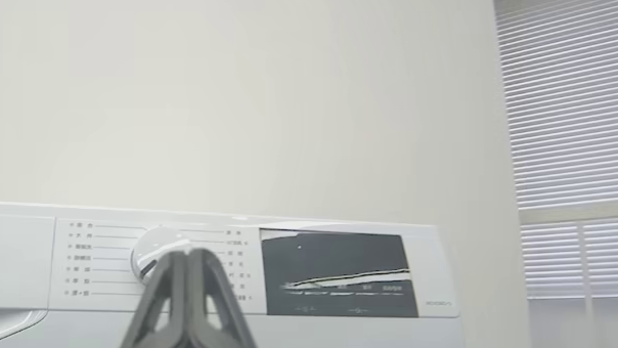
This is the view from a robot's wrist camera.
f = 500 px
Pixel (x=358, y=314) further away than pixel (x=47, y=339)? Return a boolean.

True

Which is nearest the camera out of pixel (x=390, y=337) and pixel (x=63, y=301)?

Pixel (x=63, y=301)

What depth would a depth sensor at the camera report for pixel (x=305, y=312) (cm)?

47.1 centimetres

Which of these is closer to the viewer: pixel (x=2, y=224) or pixel (x=405, y=283)?

Pixel (x=2, y=224)

